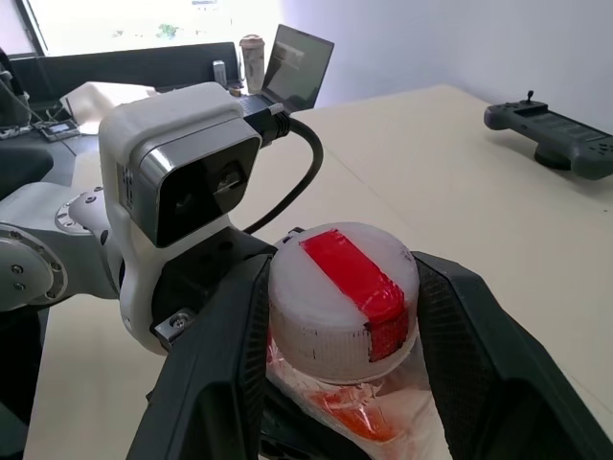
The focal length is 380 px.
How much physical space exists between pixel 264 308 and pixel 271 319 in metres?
0.01

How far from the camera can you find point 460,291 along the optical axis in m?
0.07

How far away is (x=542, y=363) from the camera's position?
60 millimetres

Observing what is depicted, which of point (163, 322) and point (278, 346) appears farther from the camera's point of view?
point (163, 322)

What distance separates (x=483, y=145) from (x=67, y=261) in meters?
0.60

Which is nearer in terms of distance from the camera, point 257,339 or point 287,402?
point 257,339

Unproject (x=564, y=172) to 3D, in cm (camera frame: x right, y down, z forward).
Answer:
(37.3, -8.1, 53.4)

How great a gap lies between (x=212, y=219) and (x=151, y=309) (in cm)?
4.5

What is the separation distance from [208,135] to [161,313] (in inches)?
3.05

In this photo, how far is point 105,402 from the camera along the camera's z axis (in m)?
0.28

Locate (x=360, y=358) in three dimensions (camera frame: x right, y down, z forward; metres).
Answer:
(0.014, 0.031, 0.090)

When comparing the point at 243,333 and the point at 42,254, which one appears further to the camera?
the point at 42,254

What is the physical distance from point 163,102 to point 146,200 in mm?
32

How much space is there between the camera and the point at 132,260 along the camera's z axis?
0.15 m

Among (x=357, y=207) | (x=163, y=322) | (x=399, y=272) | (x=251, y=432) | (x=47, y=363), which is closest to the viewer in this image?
(x=251, y=432)

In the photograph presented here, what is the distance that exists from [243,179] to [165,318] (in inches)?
2.52

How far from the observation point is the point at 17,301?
0.22 meters

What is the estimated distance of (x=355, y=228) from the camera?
9.9cm

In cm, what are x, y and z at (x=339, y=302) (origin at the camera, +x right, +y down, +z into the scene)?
(0.8, 1.6, 8.2)

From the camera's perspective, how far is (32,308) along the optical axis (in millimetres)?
234

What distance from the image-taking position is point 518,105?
0.59 m

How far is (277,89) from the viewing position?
118.2cm

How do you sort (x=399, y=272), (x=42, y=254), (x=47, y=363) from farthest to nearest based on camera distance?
(x=47, y=363)
(x=42, y=254)
(x=399, y=272)
